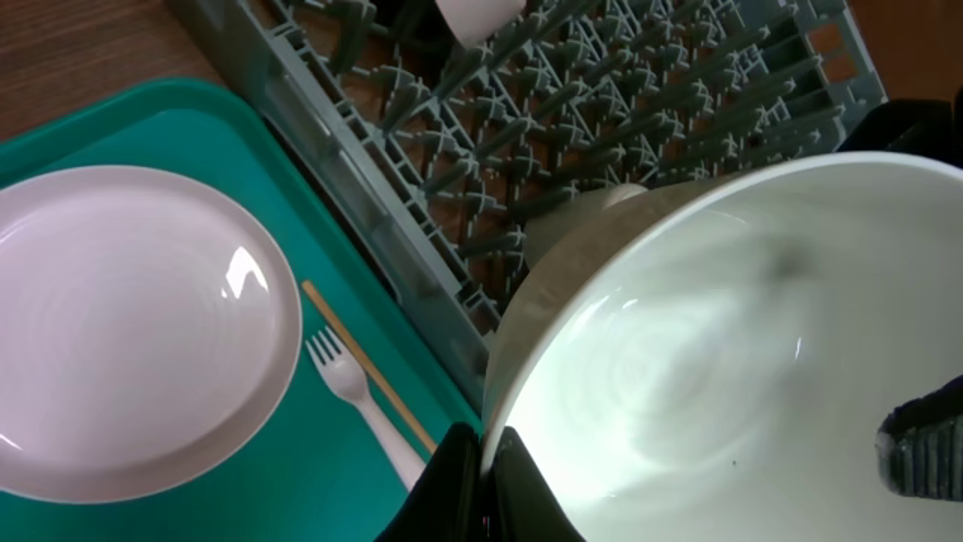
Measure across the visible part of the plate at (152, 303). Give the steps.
True size ≈ 18.5 cm
Edge pixels: (150, 169), (150, 493)
Size in the image = 493 - 169 = 324 px
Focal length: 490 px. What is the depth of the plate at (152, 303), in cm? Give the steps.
Depth = focal length × true size / size in the image = 490 × 18.5 / 324 = 28.0 cm
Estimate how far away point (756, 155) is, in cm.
49.6
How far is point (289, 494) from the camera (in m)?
0.32
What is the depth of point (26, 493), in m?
0.25
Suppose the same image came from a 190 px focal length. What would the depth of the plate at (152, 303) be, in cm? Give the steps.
Depth = focal length × true size / size in the image = 190 × 18.5 / 324 = 10.8 cm
